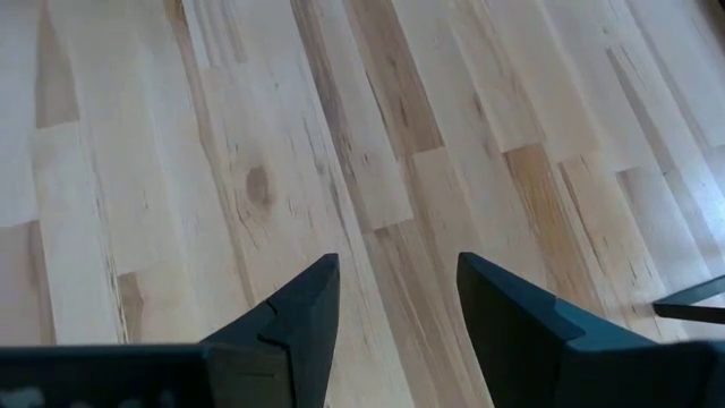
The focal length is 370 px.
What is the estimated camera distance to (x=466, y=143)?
30.5 cm

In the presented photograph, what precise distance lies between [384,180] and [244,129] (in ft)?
0.39

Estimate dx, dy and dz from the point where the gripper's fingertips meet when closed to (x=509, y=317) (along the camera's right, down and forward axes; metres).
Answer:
(0.018, 0.005, -0.034)

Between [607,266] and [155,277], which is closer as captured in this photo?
[155,277]

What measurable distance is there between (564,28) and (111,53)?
394mm

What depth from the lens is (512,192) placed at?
0.985 feet

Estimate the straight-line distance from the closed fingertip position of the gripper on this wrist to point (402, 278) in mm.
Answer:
173

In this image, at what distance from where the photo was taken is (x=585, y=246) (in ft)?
0.97

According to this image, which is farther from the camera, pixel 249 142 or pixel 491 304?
pixel 249 142

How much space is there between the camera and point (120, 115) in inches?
11.11

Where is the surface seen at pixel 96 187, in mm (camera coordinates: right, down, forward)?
(-202, -12, 269)

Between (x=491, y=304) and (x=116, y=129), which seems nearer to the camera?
(x=491, y=304)

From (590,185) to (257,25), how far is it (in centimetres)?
31.3

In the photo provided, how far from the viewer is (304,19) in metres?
0.32

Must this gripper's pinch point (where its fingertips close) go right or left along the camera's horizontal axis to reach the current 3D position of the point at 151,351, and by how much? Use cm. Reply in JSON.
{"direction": "left", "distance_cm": 3.2}

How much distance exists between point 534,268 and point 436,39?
21.2cm

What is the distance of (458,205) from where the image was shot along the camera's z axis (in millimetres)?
293

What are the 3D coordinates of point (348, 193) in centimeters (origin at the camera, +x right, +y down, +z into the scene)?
(-1.6, -0.9, 28.7)

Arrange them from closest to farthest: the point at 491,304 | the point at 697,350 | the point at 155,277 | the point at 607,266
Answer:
1. the point at 697,350
2. the point at 491,304
3. the point at 155,277
4. the point at 607,266

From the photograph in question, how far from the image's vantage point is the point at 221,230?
272 mm

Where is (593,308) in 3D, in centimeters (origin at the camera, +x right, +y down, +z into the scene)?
(17.7, 8.3, 28.7)

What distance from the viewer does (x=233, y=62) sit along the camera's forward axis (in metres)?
0.30

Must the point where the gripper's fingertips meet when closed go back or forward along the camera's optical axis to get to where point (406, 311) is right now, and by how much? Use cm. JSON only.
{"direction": "forward", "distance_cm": 16.4}

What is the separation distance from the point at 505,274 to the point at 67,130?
0.33m

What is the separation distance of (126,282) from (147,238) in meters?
0.03

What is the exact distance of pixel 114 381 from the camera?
36mm

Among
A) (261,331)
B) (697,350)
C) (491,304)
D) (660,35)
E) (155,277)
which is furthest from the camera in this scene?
(660,35)
